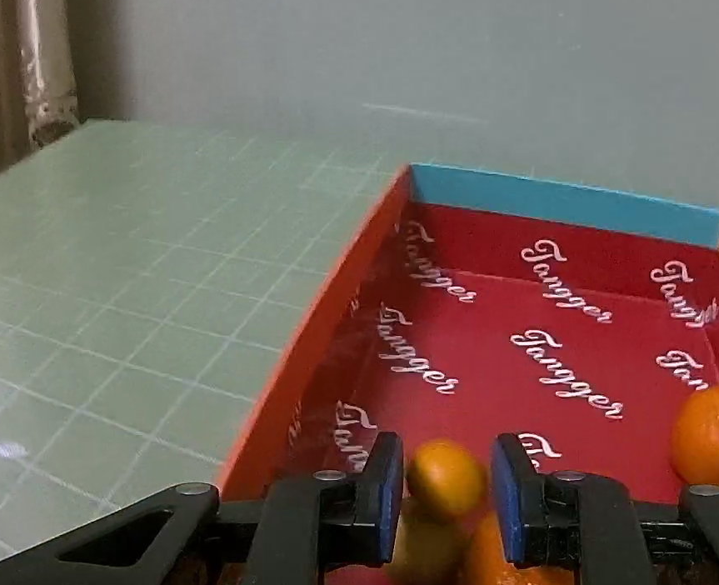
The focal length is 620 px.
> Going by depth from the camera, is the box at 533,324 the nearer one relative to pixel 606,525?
No
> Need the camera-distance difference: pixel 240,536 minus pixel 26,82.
-46.9 cm
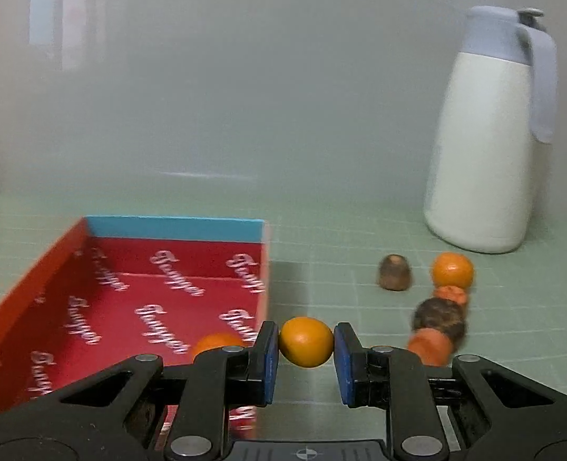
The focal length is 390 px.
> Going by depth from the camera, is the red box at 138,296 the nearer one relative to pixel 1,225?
Yes
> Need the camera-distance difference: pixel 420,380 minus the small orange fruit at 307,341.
-5.2 cm
